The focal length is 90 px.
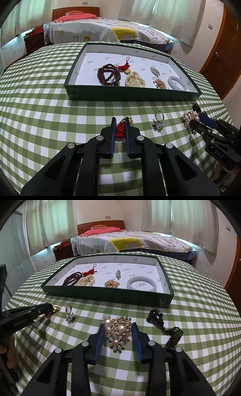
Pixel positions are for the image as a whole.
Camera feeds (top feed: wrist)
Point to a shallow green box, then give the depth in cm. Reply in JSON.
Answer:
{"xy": [135, 96], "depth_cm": 16.1}

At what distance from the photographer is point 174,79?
0.258m

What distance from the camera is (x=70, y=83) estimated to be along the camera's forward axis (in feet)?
0.466

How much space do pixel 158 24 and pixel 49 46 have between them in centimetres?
171.8

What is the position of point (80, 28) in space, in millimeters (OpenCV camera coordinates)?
(-311, -538, 524)

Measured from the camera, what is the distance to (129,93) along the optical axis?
0.494 ft

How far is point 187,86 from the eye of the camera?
249 millimetres

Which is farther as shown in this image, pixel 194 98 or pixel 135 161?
pixel 194 98

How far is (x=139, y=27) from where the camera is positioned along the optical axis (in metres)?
0.972

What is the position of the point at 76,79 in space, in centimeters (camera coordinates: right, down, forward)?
(-9.3, -3.7, 17.6)

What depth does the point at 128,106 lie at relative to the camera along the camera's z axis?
0.162m

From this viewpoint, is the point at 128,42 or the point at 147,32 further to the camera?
the point at 147,32

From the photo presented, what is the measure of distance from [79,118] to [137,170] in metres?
0.113

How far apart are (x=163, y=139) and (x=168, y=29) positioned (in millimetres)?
1759

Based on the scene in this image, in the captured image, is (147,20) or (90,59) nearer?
(90,59)

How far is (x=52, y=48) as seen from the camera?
0.277 m

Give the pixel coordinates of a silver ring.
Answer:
(159, 119)

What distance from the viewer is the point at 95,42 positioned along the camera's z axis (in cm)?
36.7

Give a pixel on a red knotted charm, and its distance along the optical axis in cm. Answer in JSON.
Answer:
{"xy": [120, 129], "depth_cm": 11.3}

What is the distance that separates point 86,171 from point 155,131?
125 mm
